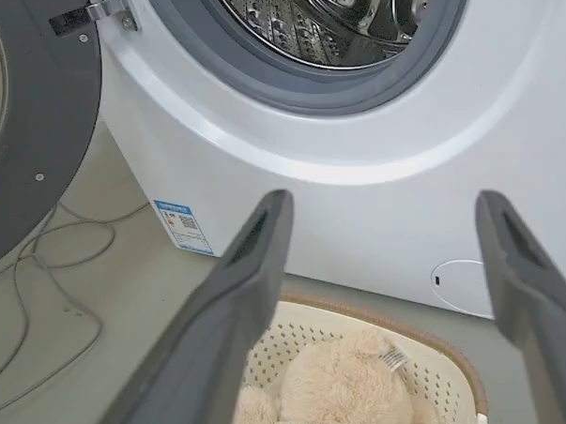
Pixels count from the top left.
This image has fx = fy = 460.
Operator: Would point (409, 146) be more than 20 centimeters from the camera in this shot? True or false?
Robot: true
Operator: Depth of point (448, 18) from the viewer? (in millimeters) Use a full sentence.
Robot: The range from the camera to point (448, 18) is 357 millimeters.
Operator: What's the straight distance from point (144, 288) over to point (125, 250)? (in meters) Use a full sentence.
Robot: From point (144, 288) to point (125, 250) it is 0.115 meters.
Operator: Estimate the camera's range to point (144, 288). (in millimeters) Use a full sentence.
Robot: Point (144, 288) is at a depth of 835 millimeters.
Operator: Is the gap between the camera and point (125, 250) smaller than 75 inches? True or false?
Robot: true
